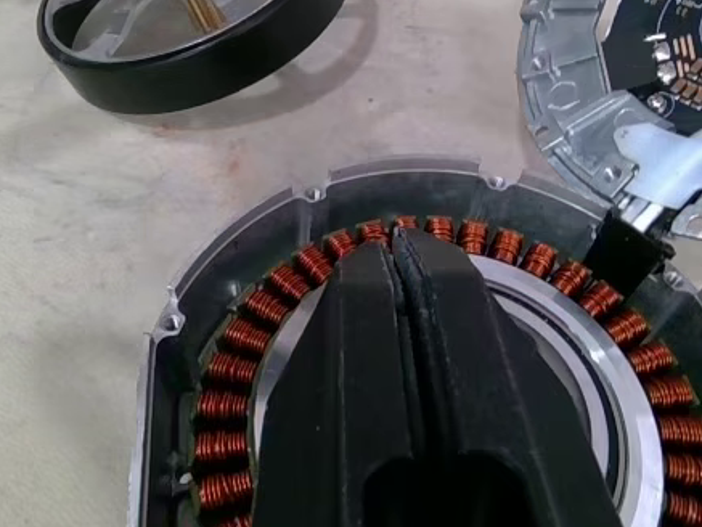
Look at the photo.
### Which has the larger distance to the camera, the spoked rotor near column 222, row 55 or the motor housing near column 228, row 428?
the spoked rotor

### For this image, determine the depth of the spot at pixel column 187, row 338.
about 10.2 cm

### Please verify whether the lens is less than 10 cm from the spot at pixel column 429, row 344. True or false?
true

### What's the camera depth reading for the spot at pixel column 458, row 349?
about 6.7 cm

